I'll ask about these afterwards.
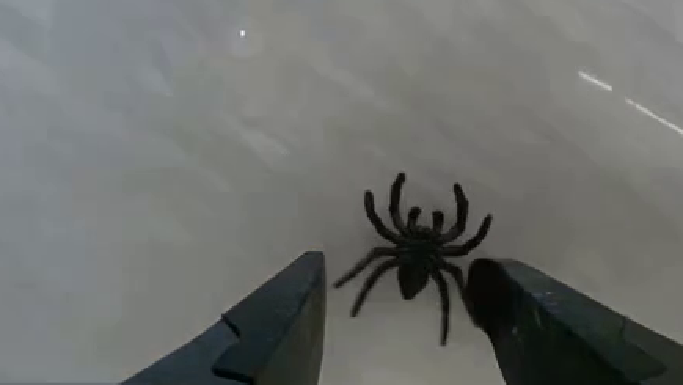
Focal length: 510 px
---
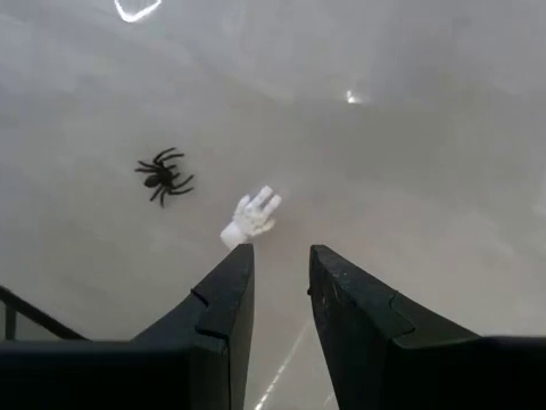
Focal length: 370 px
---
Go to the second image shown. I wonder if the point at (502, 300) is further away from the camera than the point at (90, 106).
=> No
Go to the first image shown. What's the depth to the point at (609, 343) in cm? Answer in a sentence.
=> The distance from the camera to the point at (609, 343) comes out to 6.6 cm.
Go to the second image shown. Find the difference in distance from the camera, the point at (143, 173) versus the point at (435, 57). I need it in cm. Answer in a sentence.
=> The point at (143, 173) is farther from the camera than the point at (435, 57) by 5.8 cm.
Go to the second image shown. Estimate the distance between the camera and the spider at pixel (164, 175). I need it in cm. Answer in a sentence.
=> Relative to the camera, the spider at pixel (164, 175) sits at a depth of 18.7 cm.
